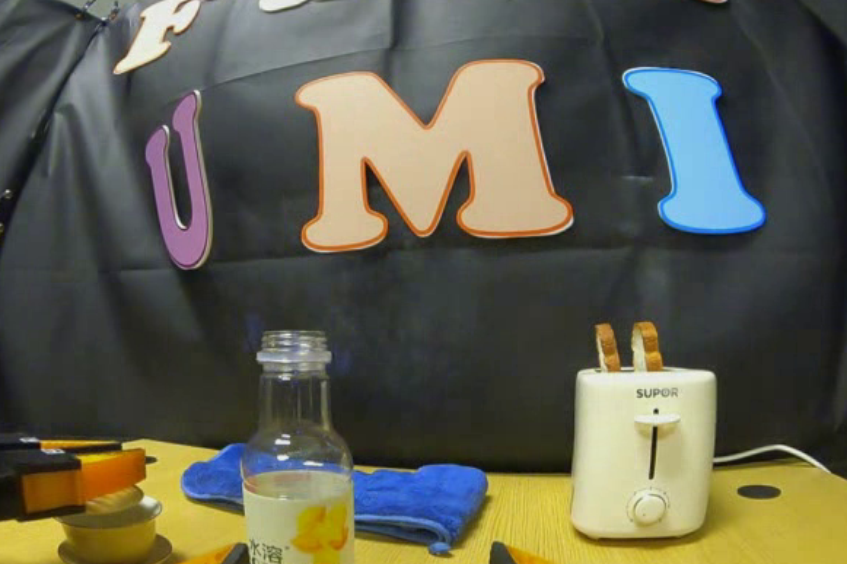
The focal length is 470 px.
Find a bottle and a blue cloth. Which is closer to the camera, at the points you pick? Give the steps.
Bottle: at (296, 455), depth ≈ 23.3 cm
Blue cloth: at (413, 506), depth ≈ 41.2 cm
Comparison: 23.3 < 41.2
Closer to the camera: bottle
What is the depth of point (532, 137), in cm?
54.2
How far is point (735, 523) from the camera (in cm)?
33.0
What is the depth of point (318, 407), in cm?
24.9
